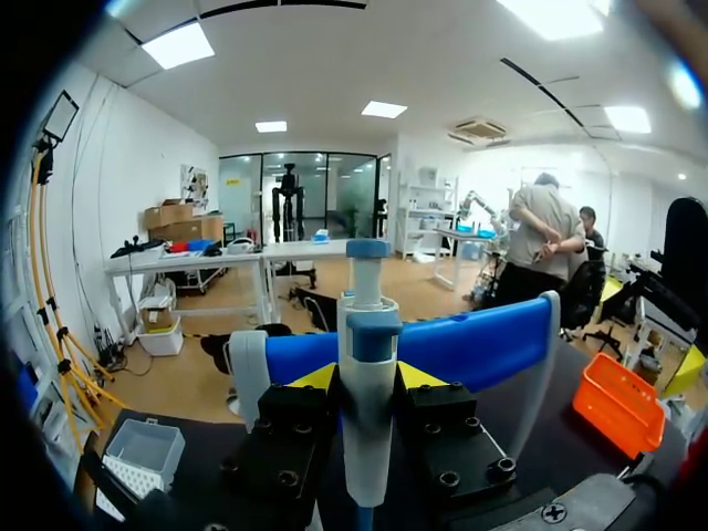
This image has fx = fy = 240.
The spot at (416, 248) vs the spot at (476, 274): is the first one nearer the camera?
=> No.
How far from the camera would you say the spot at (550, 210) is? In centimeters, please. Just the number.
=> 111
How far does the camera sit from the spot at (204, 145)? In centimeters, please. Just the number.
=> 338
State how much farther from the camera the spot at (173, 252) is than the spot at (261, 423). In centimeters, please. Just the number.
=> 131
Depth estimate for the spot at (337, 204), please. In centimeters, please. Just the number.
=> 561
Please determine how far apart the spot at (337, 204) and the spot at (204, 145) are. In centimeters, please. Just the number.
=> 354
